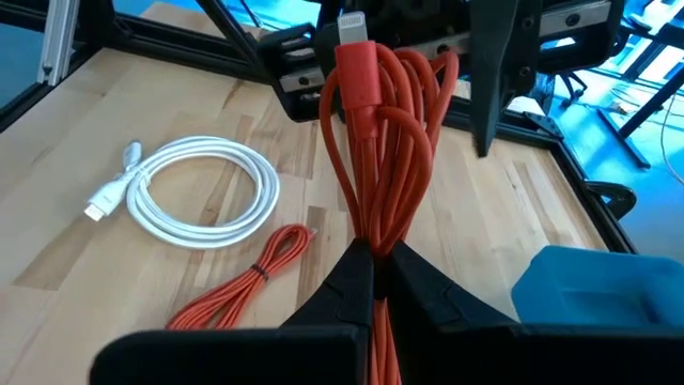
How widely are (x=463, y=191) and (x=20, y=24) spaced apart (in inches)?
25.03

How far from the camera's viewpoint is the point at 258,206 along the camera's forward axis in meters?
0.35

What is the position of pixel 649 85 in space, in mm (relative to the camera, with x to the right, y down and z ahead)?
(3094, -1117, 3522)

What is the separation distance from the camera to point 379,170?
92 millimetres

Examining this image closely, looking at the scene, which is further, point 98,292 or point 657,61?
point 657,61

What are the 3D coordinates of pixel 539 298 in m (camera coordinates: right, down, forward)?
(0.181, 0.100, 0.326)

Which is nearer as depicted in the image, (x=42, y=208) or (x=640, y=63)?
(x=42, y=208)

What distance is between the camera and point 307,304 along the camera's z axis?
0.216ft

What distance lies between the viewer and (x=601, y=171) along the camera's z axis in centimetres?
243.0

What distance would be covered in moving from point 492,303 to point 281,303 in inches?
8.45

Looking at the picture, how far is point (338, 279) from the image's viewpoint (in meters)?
0.08

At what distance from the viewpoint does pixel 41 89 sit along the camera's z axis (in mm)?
395

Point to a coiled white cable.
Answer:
(198, 193)

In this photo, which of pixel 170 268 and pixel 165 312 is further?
pixel 170 268

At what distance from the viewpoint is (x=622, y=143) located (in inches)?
111.27

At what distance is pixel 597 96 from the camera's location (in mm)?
3263

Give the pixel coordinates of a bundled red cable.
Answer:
[376,140]

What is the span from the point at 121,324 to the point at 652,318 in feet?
1.74

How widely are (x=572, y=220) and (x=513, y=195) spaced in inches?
3.51
